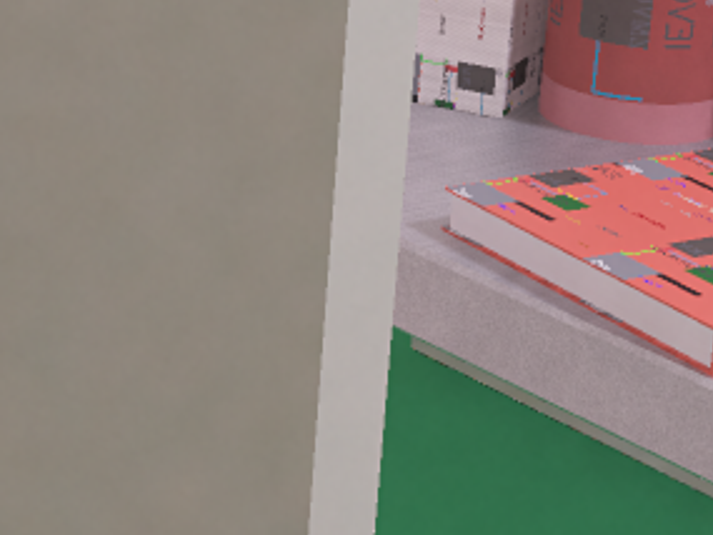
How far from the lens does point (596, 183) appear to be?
0.852 metres

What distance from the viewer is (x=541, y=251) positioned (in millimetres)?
804

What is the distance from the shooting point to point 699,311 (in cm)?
75.0

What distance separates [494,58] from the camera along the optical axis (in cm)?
95.3

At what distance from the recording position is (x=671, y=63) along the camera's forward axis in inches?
36.84
